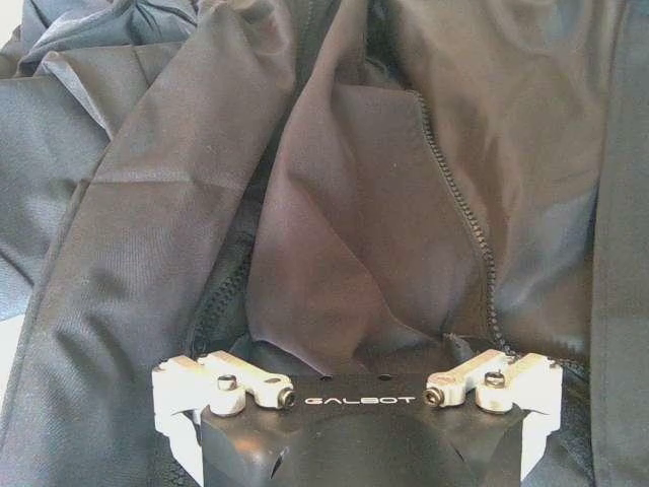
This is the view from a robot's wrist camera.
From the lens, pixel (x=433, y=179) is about 22 centimeters away.
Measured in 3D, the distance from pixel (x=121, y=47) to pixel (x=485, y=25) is 21 centimeters.
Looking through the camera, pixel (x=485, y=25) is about 23 centimeters away.
